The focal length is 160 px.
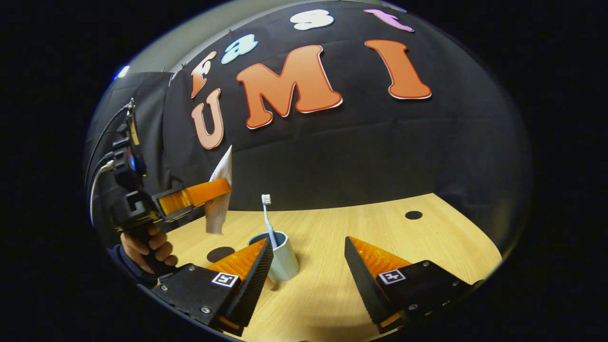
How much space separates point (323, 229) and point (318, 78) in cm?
49.5

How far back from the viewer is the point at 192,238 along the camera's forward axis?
392 mm

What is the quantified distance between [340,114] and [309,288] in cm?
47.3

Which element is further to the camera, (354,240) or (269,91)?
(269,91)

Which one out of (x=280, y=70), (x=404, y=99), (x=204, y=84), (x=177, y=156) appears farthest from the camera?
(x=177, y=156)

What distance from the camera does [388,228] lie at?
0.965 feet

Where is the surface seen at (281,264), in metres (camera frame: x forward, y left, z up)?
(0.198, 0.037, -0.158)

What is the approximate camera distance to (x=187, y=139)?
63.3cm

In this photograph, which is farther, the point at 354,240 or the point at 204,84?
the point at 204,84

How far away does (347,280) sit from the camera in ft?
0.59

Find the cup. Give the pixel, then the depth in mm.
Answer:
(280, 256), 199 mm

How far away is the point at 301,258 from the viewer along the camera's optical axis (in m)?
0.27

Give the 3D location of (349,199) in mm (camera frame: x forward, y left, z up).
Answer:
(486, -149, -91)

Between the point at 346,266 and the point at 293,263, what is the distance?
0.305 ft

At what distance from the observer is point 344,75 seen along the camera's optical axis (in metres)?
0.35

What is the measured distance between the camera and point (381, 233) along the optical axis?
0.28m

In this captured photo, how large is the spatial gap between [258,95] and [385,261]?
1.889 ft

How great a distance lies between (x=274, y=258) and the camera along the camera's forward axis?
0.19 metres
